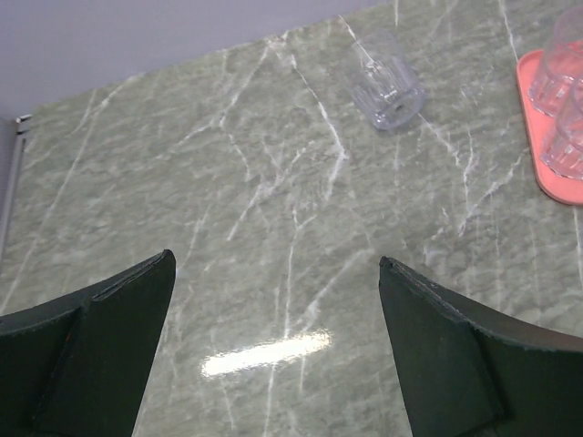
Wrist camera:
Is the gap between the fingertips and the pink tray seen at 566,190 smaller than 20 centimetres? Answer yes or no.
No

